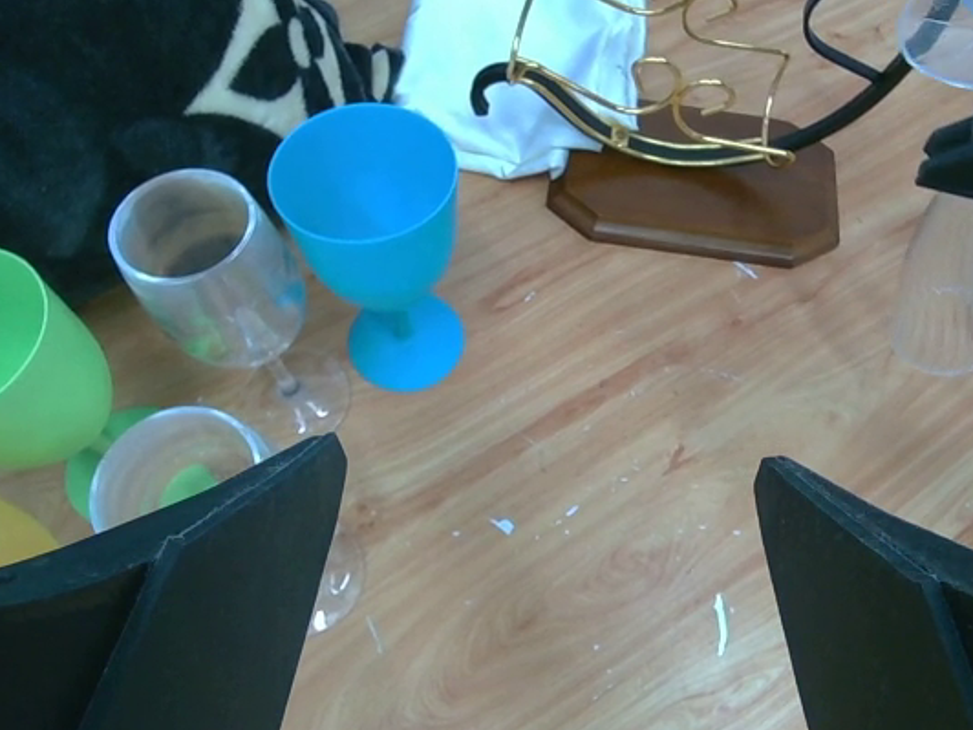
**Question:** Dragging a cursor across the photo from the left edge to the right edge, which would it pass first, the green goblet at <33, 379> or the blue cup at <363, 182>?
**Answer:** The green goblet

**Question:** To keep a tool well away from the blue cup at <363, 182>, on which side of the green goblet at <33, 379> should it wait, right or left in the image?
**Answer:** Left

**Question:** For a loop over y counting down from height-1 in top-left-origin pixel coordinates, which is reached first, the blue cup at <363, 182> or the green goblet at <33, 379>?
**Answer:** The green goblet

